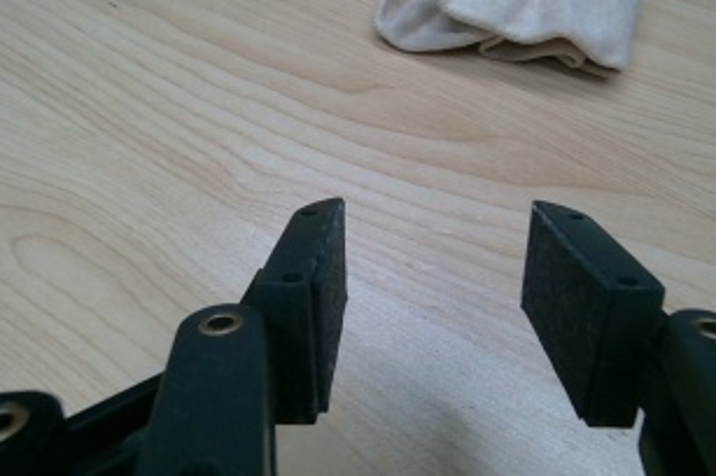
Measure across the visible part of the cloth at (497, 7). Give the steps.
Real span ≈ 11.6 cm
Edges: (378, 7), (640, 7)
Span in pixels = 640 - 378 = 262 px
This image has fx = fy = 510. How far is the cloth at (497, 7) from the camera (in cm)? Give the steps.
Distance = focal length * real span / span in pixels = 510 * 11.6 / 262 = 22.6 cm
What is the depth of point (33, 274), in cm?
14.7
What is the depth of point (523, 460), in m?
0.124
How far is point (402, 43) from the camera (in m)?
0.223
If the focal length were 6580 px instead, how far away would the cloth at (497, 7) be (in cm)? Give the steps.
Distance = focal length * real span / span in pixels = 6580 * 11.6 / 262 = 291.3 cm
